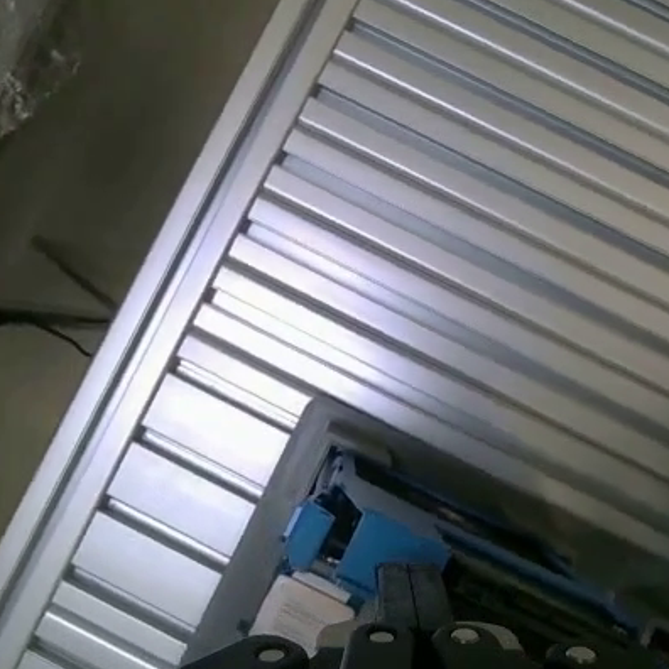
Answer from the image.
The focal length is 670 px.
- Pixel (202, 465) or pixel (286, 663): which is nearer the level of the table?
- Pixel (202, 465)
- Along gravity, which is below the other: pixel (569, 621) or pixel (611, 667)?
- Pixel (569, 621)
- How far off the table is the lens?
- 33.9 centimetres
